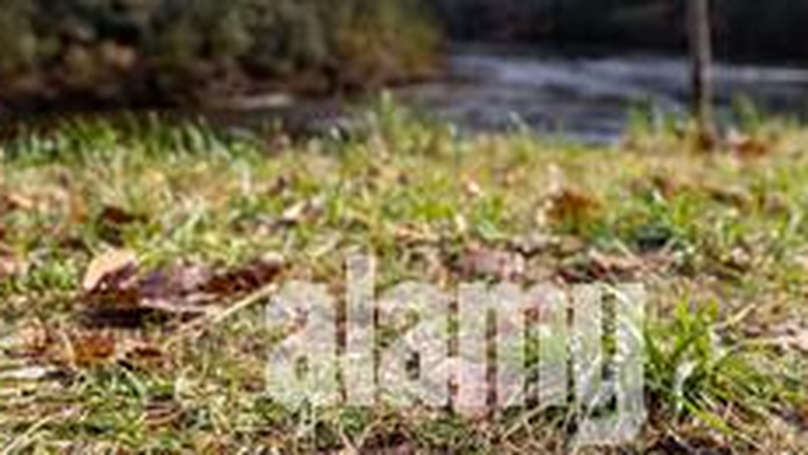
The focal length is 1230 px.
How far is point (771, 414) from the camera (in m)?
0.780
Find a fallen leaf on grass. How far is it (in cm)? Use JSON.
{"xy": [169, 285], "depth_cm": 93.5}
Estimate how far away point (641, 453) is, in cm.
73.7
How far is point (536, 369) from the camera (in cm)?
80.9
